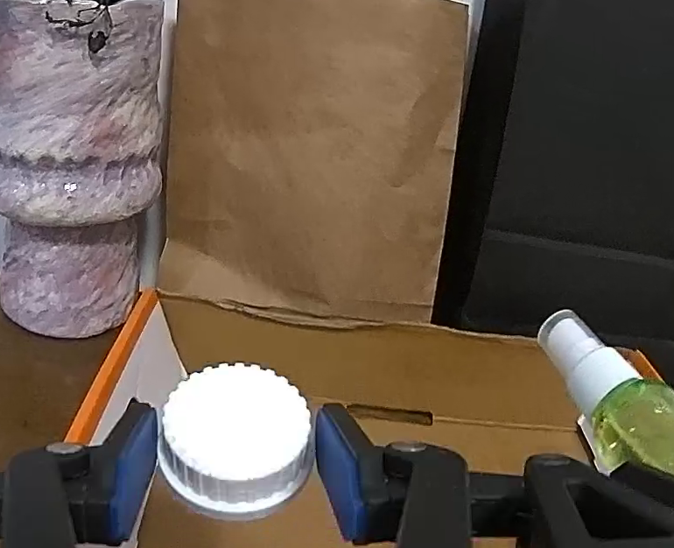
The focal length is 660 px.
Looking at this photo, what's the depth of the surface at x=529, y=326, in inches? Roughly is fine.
18 inches
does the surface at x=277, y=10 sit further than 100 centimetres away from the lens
no
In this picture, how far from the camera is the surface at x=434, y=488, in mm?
93 millimetres
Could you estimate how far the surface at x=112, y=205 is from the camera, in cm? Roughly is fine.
41 centimetres
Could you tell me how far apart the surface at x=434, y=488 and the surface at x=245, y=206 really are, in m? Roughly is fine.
0.39 metres
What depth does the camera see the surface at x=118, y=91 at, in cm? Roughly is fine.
38 centimetres
